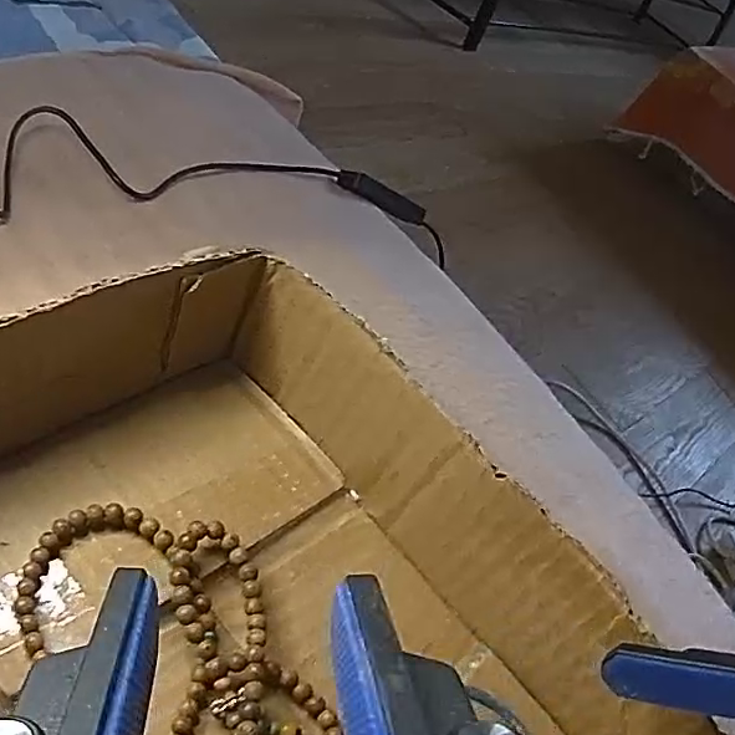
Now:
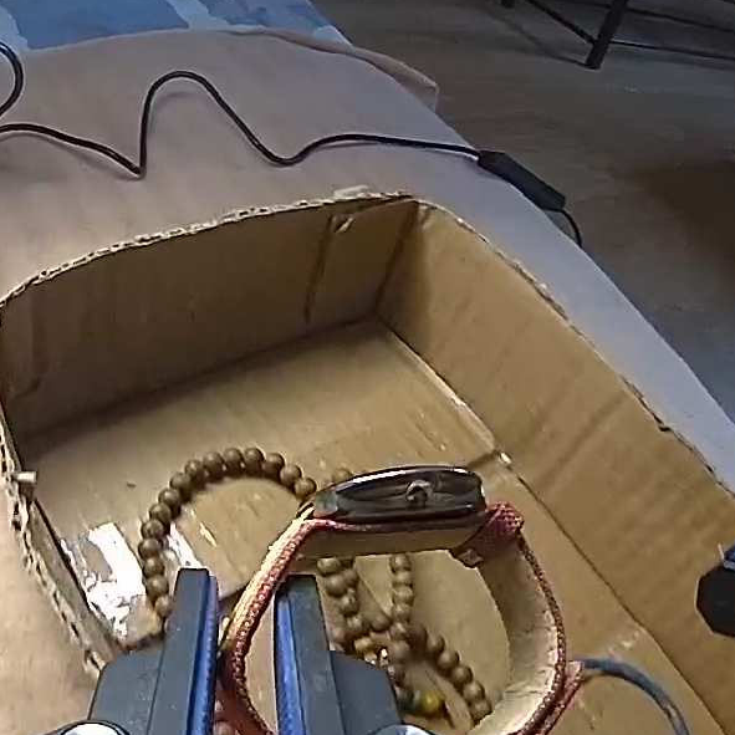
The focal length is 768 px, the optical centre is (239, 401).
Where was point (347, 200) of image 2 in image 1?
[196, 262]
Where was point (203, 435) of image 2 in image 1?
[68, 492]
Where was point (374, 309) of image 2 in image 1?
[228, 353]
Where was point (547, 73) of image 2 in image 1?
[424, 57]
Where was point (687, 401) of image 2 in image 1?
[539, 418]
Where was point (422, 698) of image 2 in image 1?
[278, 727]
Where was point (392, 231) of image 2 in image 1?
[241, 287]
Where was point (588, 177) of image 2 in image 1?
[462, 162]
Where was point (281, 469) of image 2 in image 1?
[141, 523]
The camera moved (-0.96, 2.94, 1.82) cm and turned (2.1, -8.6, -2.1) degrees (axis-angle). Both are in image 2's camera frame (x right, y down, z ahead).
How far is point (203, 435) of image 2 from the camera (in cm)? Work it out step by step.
Match in image 1: (68, 492)
Lens distortion: small
Corrected for the turn = (68, 492) rotated by (-2.1, 8.6, 2.1) degrees = (182, 514)
Parallax in y = 514 − 435 = 79 px
Pixels from centre = 514 − 401 = 113 px
Depth = (focal length × move down − pixels from centre × move ahead) ÷ parallax = (768 × 2.94 − 113 × 1.82) ÷ 79 = (2257.92 − 205.66) ÷ 79 = 2052.26 ÷ 79 = 26.0 cm
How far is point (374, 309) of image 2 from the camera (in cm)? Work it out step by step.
Match in image 1: (228, 353)
Lens distortion: small
Corrected for the turn = (228, 353) rotated by (-2.1, 8.6, 2.1) degrees = (345, 383)
Parallax in y = 383 − 309 = 74 px
Pixels from centre = 383 − 401 = -18 px
Depth = (focal length × move down − pixels from centre × move ahead) ÷ parallax = (768 × 2.94 − (-18) × 1.82) ÷ 74 = (2257.92 − (-32.76)) ÷ 74 = 2290.68 ÷ 74 = 31.0 cm
